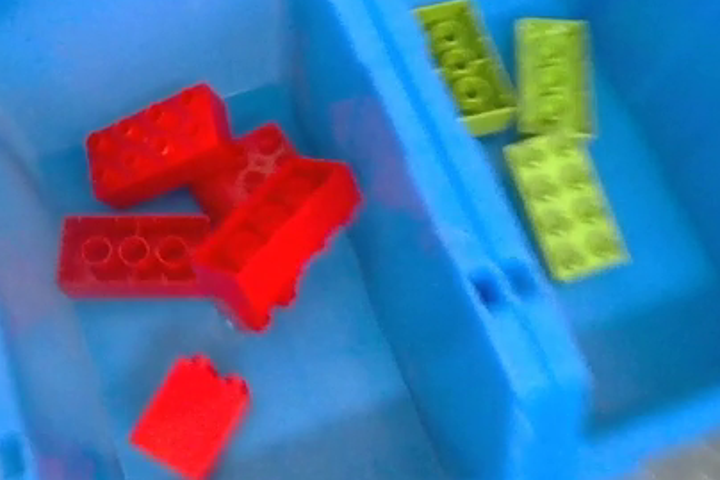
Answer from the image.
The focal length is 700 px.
After flipping this image so left swaps with right, is the small green brick @ (553, 47) on the left or right?
=> Left
With y measured downward from the top of the image, whose center has the higher y number, the small red lego @ (113, 256) or the small green brick @ (553, 47)?
=> The small red lego
In this photo, which edge of the small red lego @ (113, 256) faces toward the small green brick @ (553, 47): left or right?
=> Right
